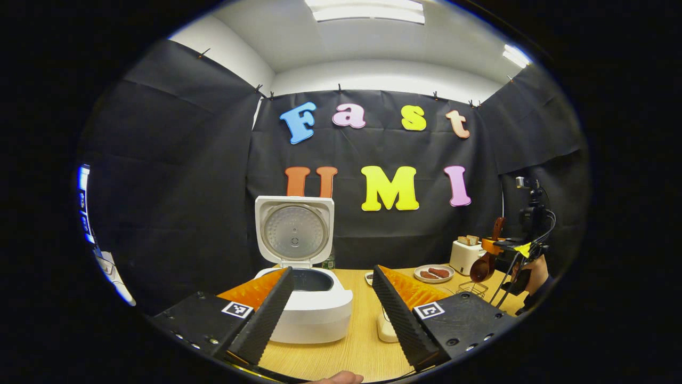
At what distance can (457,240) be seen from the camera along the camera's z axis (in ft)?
2.115

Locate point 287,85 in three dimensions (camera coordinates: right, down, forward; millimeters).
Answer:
(-599, -1423, 1508)

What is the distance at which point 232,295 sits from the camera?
0.074 m

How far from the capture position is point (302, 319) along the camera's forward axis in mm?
196

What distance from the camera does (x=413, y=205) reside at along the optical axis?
906 mm

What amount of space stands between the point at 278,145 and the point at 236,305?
1.096m

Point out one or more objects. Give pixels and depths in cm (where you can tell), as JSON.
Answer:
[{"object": "wire chopstick holder", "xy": [472, 288]}, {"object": "rice cooker", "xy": [309, 304], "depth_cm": 22.0}, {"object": "bench", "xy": [358, 341]}, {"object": "toaster", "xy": [465, 255], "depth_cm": 52.6}]

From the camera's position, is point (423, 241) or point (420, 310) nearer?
point (420, 310)

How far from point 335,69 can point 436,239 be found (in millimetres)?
2215

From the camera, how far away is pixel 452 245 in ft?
2.705

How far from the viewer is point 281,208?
0.458 m

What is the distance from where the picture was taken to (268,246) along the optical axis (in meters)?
0.455

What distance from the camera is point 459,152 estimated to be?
892mm

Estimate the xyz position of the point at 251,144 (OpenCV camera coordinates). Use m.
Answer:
(-0.592, -0.374, 0.986)

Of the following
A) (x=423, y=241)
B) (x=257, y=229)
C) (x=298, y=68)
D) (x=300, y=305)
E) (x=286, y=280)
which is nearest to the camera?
(x=286, y=280)

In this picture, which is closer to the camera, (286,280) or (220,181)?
(286,280)

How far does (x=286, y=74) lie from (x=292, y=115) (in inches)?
50.83

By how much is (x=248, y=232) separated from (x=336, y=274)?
1.948ft
